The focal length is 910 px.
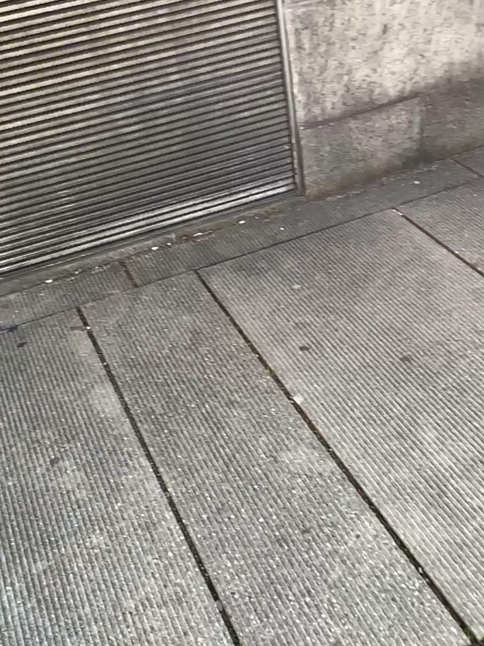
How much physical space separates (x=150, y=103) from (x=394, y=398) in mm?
1307

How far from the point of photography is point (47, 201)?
2.99 m

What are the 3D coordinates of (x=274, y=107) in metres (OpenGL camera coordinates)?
(0.11, 0.72, -3.10)

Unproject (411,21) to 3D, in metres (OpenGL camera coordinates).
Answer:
(0.58, 1.02, -3.10)

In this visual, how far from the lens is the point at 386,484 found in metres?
2.02

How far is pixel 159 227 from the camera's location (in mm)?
3137

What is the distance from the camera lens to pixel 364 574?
182 centimetres

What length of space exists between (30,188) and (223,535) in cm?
146

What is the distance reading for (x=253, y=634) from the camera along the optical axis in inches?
68.5

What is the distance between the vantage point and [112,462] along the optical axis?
2242mm

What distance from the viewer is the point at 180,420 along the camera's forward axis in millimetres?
2351

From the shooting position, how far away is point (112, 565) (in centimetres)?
195

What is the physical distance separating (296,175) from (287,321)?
2.51 ft

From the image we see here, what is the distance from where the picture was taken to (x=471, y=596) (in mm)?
1724

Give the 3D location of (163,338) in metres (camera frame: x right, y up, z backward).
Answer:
(-0.23, -0.05, -2.70)

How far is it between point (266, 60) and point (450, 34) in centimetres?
68
